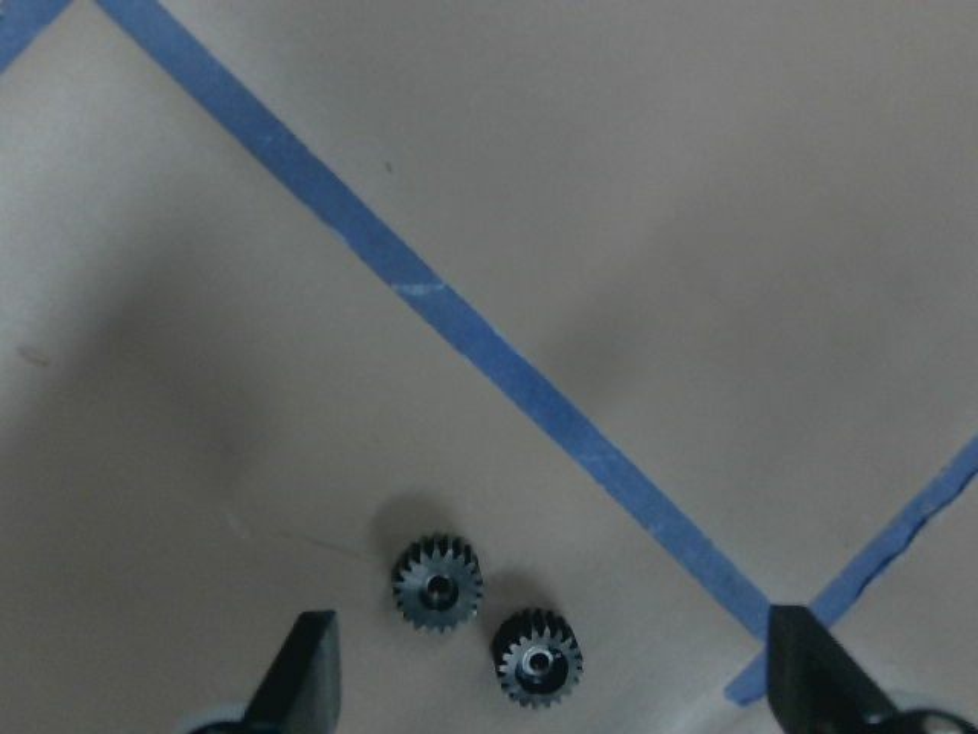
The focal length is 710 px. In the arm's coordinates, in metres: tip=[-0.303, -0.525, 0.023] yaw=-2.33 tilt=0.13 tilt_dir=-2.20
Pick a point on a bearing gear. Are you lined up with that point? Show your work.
Bearing gear: at (538, 656)
Going straight down, the gripper lands at: (530, 584)
Gap right in the picture ≈ 0.001 m
Gap up in the picture ≈ -0.017 m
Picture right, in the arm's axes = (cos(yaw), sin(yaw)) = (cos(-2.33), sin(-2.33)) = (-0.688, -0.725)
Picture up, in the arm's axes = (-sin(yaw), cos(yaw)) = (0.725, -0.688)
Move = gap right * picture right + gap up * picture up = 0.001 * (-0.688, -0.725) + (-0.017) * (0.725, -0.688) = (-0.013, 0.011) m
Target = tip + move = (-0.303, -0.525) + (-0.013, 0.011) = (-0.316, -0.514) m
Distance to move = sqrt((-0.013)^2 + 0.011^2) = 0.017 m
Lined up (within 0.02 m)? 0.017 < 0.02, so yes
